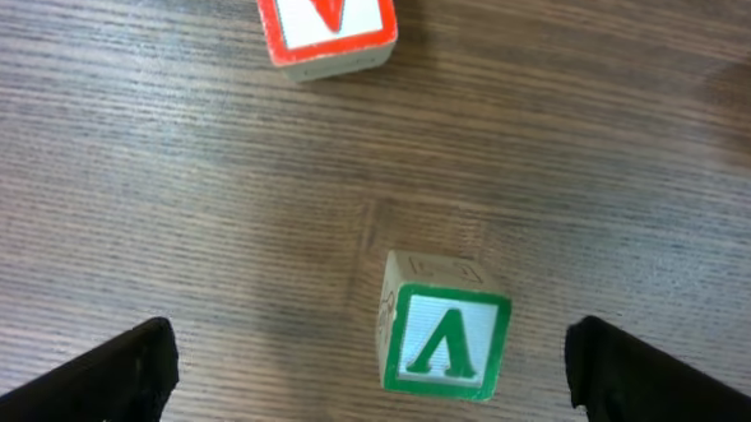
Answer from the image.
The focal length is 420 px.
Q: Tell me whether the green-faced cube sits left of the fingers. Return a boolean.
A: False
Q: Give the along-axis distance from the fingertip plane to the green-faced cube. Measure in mm.
A: 7
